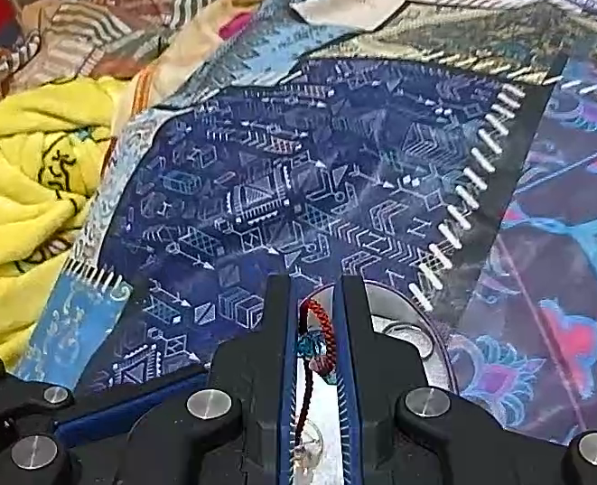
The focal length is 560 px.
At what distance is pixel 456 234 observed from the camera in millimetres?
233

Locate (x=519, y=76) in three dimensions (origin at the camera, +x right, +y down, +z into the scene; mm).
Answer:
(117, -85, 268)

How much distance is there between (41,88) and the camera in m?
0.487

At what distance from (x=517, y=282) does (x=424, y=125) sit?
88 mm

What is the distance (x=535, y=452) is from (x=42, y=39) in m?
0.981

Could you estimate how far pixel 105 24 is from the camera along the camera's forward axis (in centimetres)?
83.4

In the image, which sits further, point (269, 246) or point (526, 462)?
point (269, 246)

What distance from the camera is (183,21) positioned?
2.738ft

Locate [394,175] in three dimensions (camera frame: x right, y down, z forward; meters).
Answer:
(0.044, -0.030, 0.254)

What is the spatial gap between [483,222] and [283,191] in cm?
9.1

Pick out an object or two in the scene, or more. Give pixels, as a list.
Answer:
- tin [412, 336]
- red cord bracelet [316, 341]

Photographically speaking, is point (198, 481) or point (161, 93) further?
point (161, 93)

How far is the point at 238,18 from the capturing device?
1.881ft

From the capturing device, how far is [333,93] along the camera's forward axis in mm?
288

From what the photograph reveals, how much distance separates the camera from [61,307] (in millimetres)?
336

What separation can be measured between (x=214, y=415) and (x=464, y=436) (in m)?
0.035

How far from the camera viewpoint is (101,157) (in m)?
0.469

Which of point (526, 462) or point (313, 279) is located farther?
point (313, 279)
